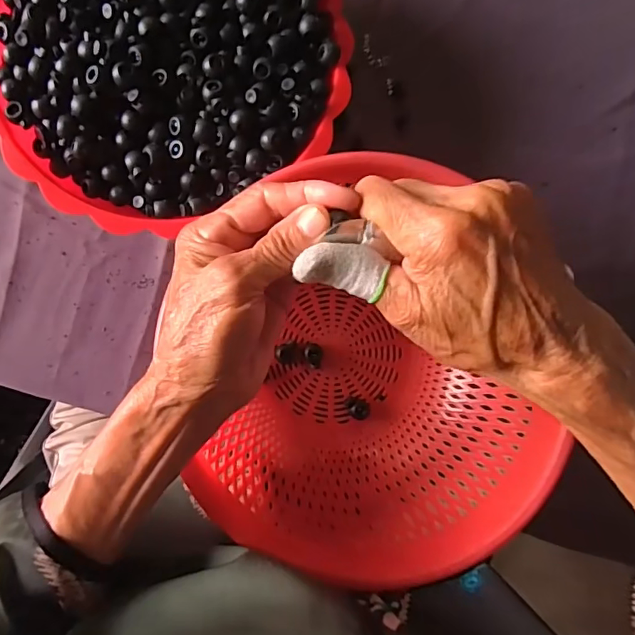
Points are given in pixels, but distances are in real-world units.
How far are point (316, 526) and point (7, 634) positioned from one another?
0.621ft

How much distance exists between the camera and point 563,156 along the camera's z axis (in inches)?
17.87

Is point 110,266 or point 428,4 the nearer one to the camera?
point 110,266

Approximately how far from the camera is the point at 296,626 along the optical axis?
0.225 m

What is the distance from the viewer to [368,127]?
41.1 centimetres

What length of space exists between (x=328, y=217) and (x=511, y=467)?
0.235m

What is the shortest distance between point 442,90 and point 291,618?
1.269 ft

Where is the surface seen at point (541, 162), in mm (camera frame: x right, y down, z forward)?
(179, -132, 446)

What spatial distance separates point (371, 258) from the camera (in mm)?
215

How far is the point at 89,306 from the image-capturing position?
0.362 meters

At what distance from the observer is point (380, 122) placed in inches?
16.24

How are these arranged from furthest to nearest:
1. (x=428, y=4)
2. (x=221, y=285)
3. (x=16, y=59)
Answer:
(x=428, y=4), (x=16, y=59), (x=221, y=285)

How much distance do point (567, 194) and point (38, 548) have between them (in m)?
0.463

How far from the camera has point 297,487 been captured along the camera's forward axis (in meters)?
0.372

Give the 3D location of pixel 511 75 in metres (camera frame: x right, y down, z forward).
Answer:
(0.155, -0.204, 0.435)

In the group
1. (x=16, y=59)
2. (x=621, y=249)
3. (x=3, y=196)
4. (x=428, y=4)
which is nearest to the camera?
(x=16, y=59)

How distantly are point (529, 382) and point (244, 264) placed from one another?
0.128m

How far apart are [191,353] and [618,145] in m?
0.427

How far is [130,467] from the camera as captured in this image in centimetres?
23.5

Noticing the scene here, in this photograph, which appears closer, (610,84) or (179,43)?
(179,43)

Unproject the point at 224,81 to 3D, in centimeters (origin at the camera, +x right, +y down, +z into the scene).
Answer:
(-6.2, -15.3, 30.1)

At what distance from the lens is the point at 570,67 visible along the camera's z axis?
0.450 metres

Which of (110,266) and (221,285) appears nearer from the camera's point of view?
(221,285)
